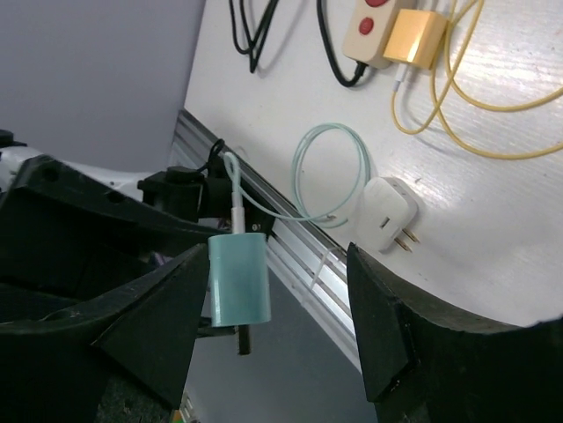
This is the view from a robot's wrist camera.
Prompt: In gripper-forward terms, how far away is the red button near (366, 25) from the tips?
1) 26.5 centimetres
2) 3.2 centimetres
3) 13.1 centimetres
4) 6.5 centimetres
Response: 1

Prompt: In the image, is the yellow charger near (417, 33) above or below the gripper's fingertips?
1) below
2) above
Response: 2

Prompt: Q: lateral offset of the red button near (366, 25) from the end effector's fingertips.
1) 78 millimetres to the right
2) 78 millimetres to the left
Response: 1

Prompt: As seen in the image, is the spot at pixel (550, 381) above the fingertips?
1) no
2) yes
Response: 1

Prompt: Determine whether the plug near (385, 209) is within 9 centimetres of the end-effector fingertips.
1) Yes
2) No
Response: 2

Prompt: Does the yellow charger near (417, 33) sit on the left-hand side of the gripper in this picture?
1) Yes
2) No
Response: 2

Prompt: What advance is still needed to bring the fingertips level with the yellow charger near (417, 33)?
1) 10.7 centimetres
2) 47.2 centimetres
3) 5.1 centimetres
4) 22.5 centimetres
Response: 4

